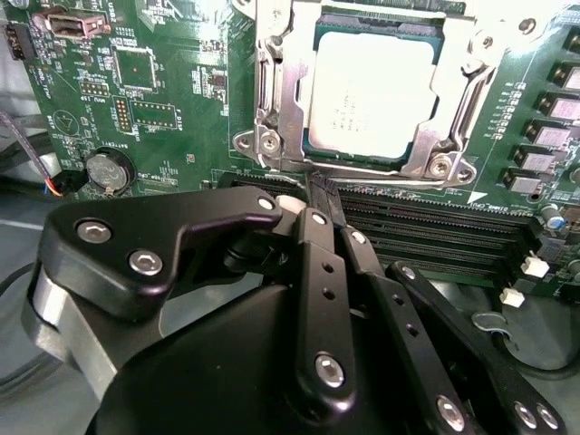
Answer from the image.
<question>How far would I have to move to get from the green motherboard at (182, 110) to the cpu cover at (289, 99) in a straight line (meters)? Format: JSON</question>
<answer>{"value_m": 0.048}</answer>
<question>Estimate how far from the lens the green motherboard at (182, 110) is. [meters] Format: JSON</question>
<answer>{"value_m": 0.152}</answer>
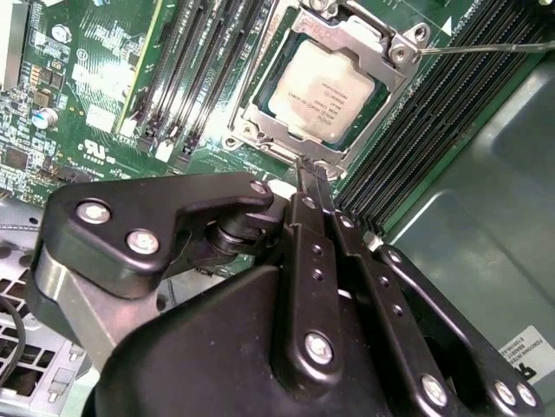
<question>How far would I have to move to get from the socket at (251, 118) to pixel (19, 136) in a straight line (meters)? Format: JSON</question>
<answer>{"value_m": 0.127}</answer>
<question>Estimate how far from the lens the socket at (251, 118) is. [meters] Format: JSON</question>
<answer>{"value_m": 0.175}</answer>
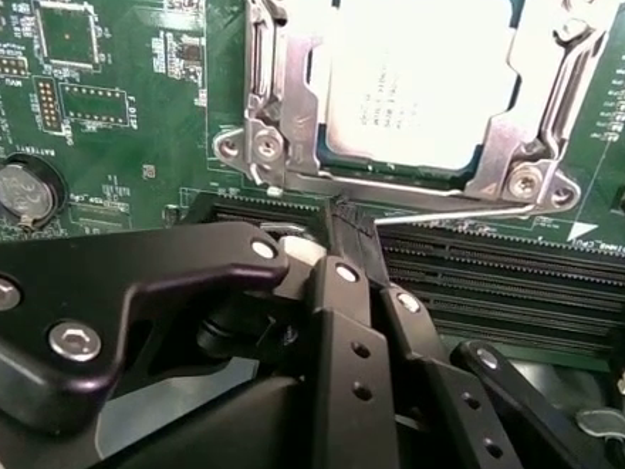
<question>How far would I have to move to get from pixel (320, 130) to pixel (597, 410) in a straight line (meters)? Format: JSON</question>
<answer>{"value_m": 0.123}</answer>
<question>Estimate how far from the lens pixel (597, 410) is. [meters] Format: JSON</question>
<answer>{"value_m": 0.175}</answer>
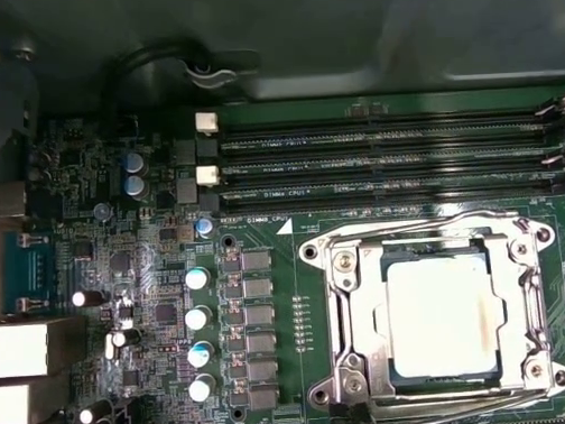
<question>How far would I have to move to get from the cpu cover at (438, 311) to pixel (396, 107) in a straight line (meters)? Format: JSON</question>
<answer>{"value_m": 0.084}</answer>
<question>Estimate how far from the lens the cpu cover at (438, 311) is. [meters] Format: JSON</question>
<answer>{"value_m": 0.164}</answer>
